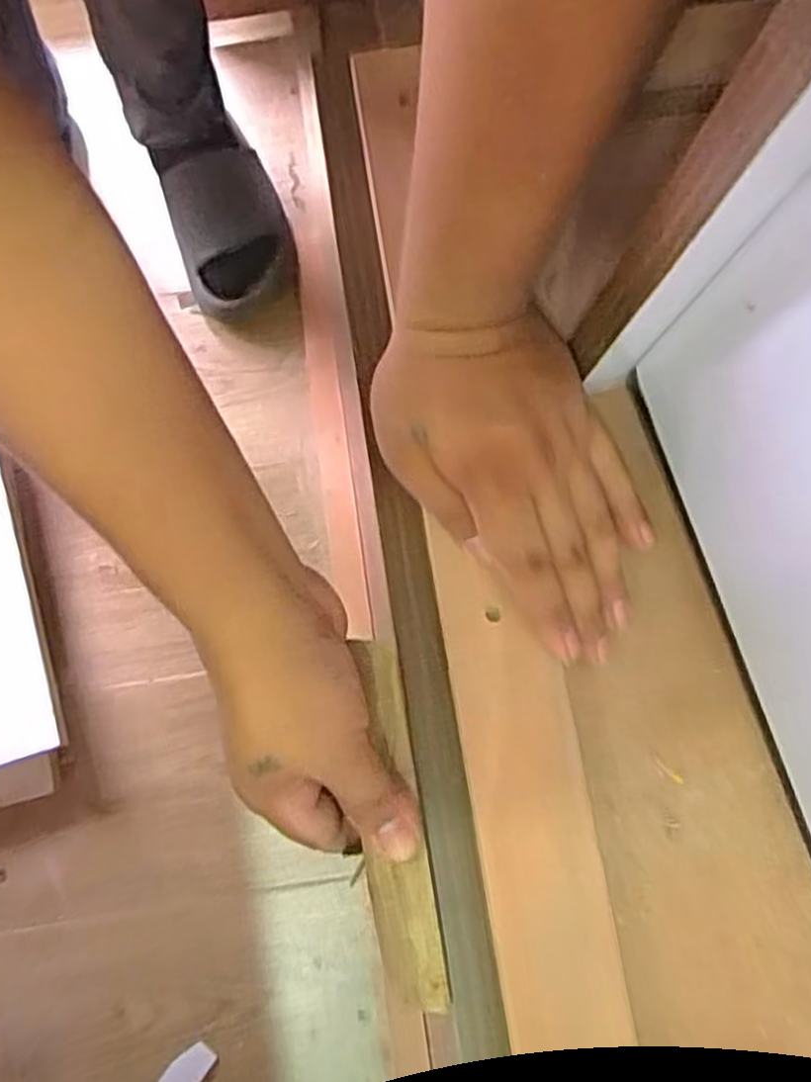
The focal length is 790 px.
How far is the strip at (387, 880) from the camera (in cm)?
34.1
